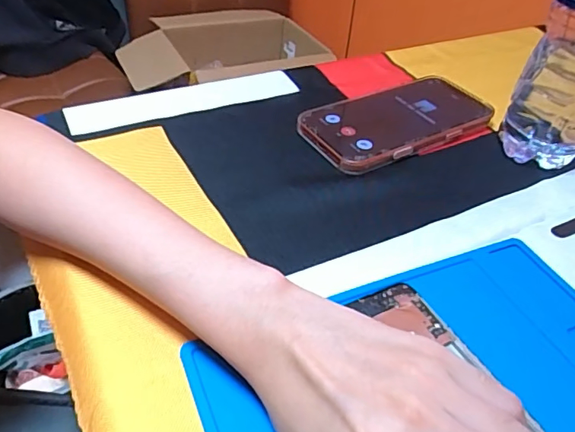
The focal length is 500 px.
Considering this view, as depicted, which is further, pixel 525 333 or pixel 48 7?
pixel 48 7

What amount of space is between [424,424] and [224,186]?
0.741 ft

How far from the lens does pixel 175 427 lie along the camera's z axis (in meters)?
0.228

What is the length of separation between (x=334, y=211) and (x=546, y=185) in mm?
172

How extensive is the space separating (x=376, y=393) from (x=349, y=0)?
63.61 inches

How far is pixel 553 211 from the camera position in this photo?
0.361m

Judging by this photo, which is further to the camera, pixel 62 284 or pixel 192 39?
pixel 192 39

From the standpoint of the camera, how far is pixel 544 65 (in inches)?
13.95

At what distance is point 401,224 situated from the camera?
0.338 m

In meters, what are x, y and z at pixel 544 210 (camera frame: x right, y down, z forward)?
(0.186, -0.004, 0.363)

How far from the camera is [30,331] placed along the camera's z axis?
0.842m

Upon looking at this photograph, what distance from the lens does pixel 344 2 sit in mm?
1617

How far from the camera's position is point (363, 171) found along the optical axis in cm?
37.8

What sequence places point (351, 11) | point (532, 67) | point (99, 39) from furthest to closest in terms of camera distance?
point (351, 11) → point (99, 39) → point (532, 67)

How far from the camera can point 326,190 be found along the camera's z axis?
0.364 metres

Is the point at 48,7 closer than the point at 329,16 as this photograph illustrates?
Yes

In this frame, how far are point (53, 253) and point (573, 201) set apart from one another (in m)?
0.361

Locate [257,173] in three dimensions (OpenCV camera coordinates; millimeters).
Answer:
(-22, -31, 374)

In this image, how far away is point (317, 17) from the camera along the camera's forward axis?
168.4cm

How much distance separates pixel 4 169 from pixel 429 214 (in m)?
0.268

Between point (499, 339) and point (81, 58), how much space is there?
1137 mm

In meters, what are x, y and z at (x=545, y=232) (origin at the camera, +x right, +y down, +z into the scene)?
(0.177, 0.011, 0.345)

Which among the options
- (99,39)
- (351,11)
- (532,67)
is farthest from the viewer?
(351,11)
